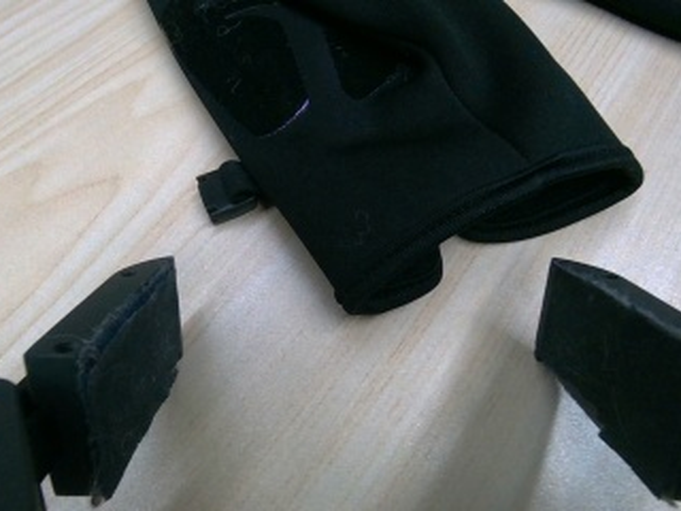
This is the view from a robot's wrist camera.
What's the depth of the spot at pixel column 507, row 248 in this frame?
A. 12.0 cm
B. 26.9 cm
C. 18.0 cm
A
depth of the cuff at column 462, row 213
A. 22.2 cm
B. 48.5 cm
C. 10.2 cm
C
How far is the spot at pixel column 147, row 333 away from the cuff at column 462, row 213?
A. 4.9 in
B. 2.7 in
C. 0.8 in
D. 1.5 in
B
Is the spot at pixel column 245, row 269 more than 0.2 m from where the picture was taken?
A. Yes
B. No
B
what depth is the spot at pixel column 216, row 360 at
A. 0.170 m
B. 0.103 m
B
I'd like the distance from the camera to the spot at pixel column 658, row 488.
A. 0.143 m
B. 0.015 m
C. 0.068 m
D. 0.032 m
C
